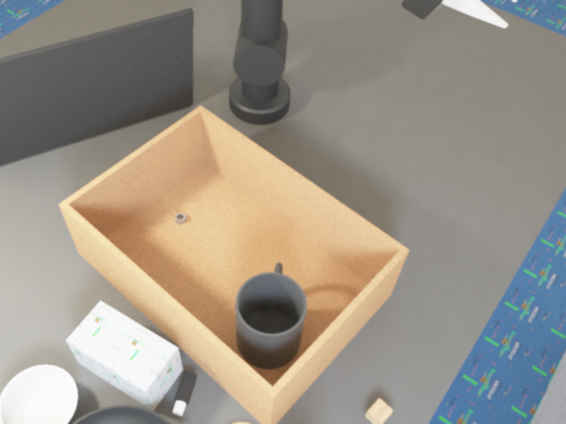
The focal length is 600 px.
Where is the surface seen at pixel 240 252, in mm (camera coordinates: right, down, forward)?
(-63, 60, 889)

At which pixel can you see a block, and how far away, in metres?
(378,412), 0.742 metres

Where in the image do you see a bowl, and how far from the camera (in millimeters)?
[38,397], 742 millimeters

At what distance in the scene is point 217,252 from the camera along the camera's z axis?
34.91 inches

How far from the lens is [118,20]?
1208 millimetres

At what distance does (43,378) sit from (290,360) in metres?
0.315

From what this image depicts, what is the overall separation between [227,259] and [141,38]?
0.348 meters

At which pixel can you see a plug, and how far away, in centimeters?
(184, 392), 74.8 centimeters

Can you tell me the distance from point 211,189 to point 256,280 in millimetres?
250

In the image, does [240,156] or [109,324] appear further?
[240,156]

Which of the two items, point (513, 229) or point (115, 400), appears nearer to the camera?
point (115, 400)

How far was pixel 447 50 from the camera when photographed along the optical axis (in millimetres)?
1201

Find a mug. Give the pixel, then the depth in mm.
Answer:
(270, 314), 826 mm

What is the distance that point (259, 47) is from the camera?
3.032 feet

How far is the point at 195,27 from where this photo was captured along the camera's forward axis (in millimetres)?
1206

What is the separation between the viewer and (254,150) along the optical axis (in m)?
0.860

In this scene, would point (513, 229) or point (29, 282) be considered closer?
point (29, 282)

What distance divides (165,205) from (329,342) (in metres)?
0.367

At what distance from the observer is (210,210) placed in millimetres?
931

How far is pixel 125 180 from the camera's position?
84.8 centimetres

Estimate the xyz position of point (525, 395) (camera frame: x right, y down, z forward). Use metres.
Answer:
(0.700, 0.530, 1.750)
